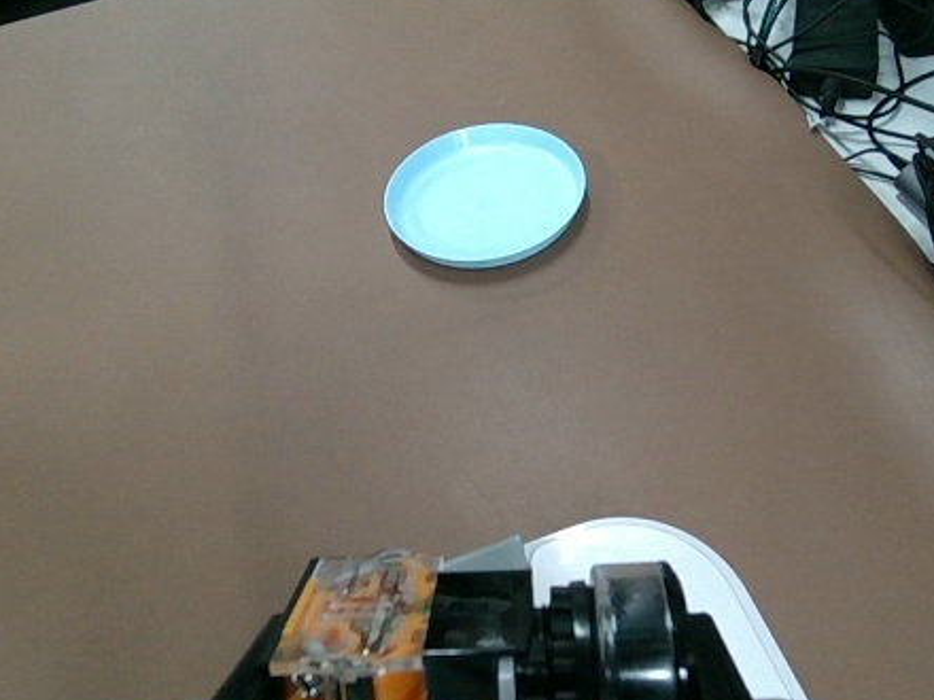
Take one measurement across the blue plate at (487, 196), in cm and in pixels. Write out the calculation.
True span ~ 18.7 cm
Edge pixels: (388, 221), (584, 172)
Span in pixels = sqrt((584 - 388)**2 + (221 - 172)**2) = 202 px
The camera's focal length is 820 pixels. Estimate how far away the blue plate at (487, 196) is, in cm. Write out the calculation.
Distance from the camera = focal length * true span / span in pixels = 820 * 18.7 / 202 = 75.9 cm
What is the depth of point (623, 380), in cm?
63.7
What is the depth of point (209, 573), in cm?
56.9
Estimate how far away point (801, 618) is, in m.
0.511
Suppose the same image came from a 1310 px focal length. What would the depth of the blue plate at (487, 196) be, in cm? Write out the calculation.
Distance from the camera = focal length * true span / span in pixels = 1310 * 18.7 / 202 = 121.3 cm
